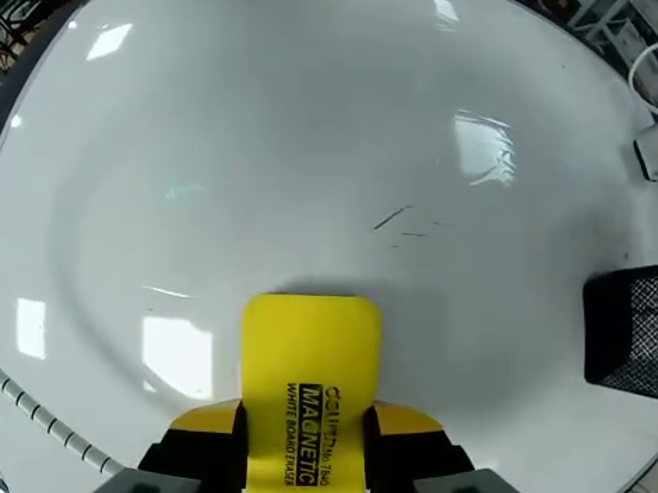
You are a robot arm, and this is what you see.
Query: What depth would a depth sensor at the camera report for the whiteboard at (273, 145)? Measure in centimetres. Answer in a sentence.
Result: The depth is 13.9 centimetres.
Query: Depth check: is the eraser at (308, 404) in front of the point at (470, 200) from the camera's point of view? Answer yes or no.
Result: Yes
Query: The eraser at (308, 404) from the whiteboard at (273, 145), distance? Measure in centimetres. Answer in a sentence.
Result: That's roughly 11.7 centimetres.
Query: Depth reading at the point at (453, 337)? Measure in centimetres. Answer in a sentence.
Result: The camera is 12.8 centimetres from the point at (453, 337).
